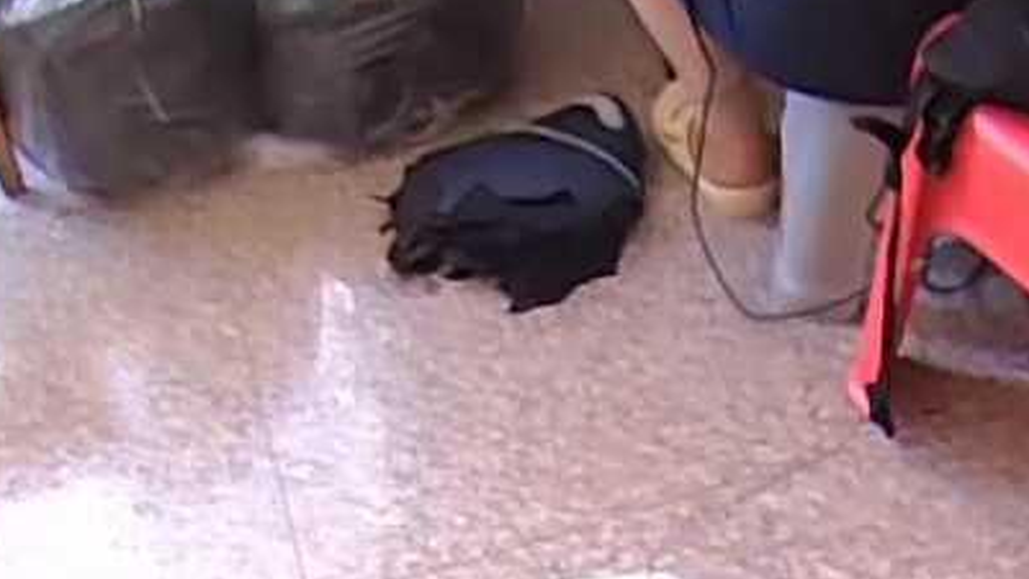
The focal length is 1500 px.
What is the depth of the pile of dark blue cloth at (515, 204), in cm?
151.9
